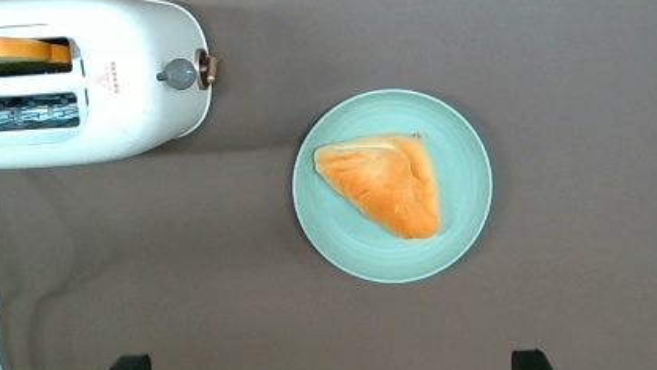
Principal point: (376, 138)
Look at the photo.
Could you estimate how far the button is from the gripper's fingertips in each direction? Please give signed x, y, z in centimetres, where the axes are x right, y forward, z up.
Answer:
(-14.2, 31.5, 10.4)
If the gripper's fingertips are the origin and the axes are the camera's (x right, y forward, z up), what are the toaster's coordinates in centimetres?
Answer:
(-24.7, 30.5, 9.8)
Vector, fingertips to the triangular pastry, camera axes x right, y forward, z up, centimetres.
Answer:
(1.7, 42.8, 1.2)
